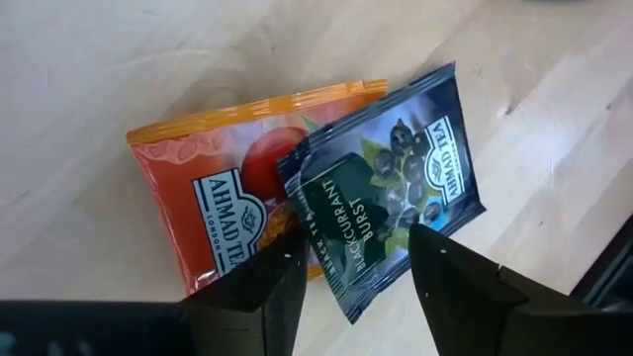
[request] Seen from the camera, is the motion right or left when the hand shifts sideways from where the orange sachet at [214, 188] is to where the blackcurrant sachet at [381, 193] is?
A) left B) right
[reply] B
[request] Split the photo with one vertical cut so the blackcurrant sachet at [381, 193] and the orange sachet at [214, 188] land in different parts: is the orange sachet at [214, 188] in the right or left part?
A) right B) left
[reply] B
